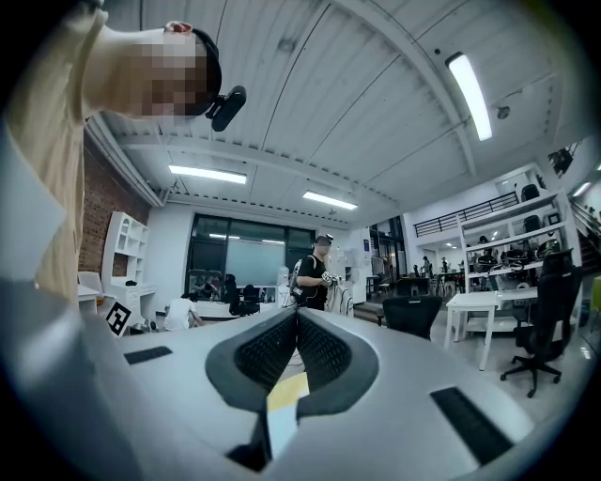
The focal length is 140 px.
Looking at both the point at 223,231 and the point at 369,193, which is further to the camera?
the point at 223,231

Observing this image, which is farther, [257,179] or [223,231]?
[223,231]

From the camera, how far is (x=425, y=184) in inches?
91.91

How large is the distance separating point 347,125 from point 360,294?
166.61 inches

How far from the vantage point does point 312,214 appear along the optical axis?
4354mm

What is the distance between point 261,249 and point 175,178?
112.07 inches

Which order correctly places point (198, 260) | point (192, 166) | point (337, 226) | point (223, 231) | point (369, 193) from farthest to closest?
point (337, 226) → point (223, 231) → point (198, 260) → point (369, 193) → point (192, 166)

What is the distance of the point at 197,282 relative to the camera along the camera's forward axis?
3181 mm

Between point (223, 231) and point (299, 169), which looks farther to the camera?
point (223, 231)

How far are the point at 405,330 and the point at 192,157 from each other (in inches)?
145.75

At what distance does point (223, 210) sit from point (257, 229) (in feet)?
3.647

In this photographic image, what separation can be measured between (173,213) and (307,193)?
11.473ft

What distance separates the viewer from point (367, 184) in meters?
2.667

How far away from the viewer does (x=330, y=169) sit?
7.626 ft

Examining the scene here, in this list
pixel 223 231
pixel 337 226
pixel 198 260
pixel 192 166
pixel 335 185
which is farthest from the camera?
pixel 337 226

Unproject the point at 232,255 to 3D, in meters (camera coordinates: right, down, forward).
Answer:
(-1.834, 0.447, 3.738)

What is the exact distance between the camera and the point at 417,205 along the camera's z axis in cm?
302.6

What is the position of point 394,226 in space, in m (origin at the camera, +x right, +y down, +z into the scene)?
(4.098, -0.515, 5.378)

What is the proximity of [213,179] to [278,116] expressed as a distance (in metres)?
1.944

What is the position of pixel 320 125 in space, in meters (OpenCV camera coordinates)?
(0.279, -1.429, 1.504)

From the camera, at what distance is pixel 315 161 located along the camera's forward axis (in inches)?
84.38

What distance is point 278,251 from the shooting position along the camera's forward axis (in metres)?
4.288

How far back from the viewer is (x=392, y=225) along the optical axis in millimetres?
5350
